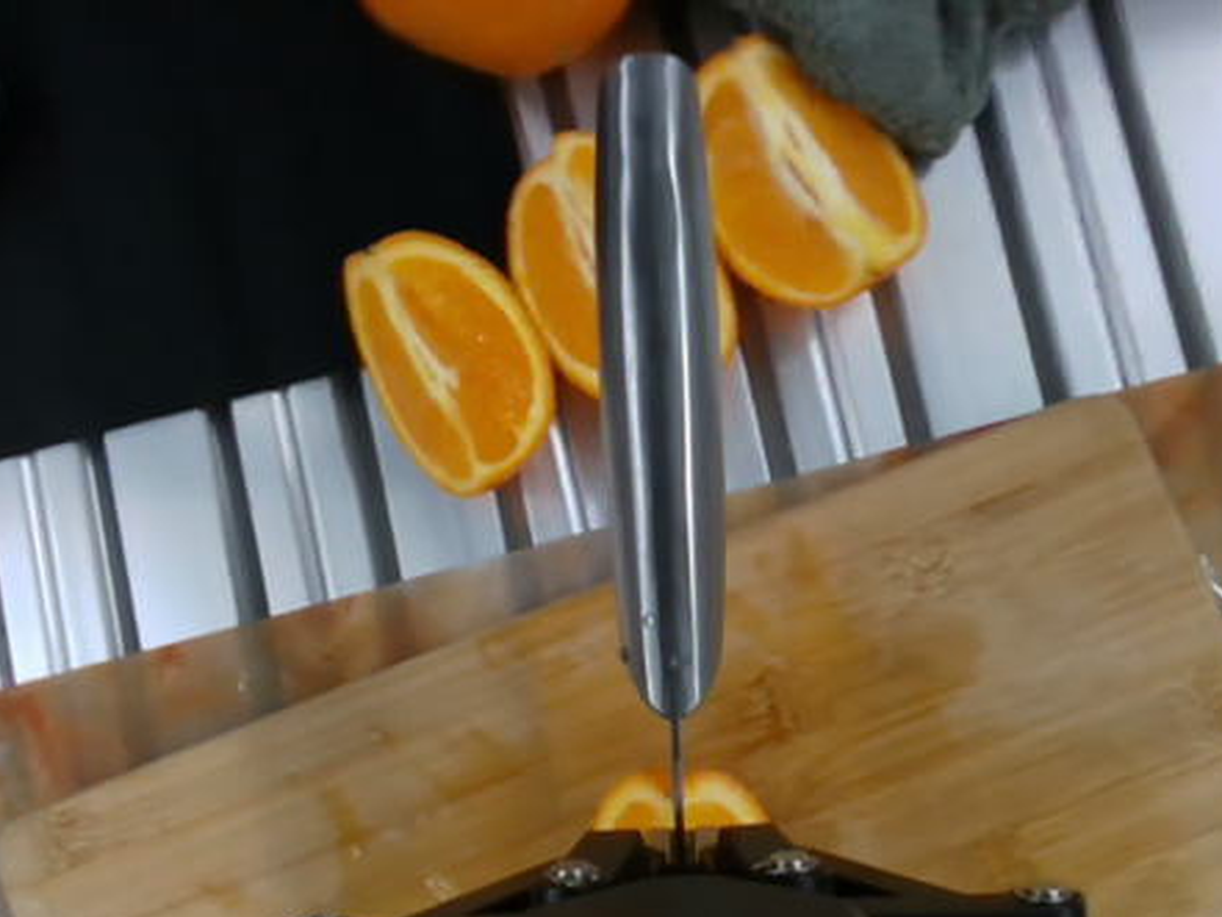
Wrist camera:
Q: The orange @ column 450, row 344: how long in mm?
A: ~72 mm.
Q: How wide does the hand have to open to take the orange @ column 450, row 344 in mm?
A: ~47 mm.
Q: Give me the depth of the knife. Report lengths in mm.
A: ~157 mm.
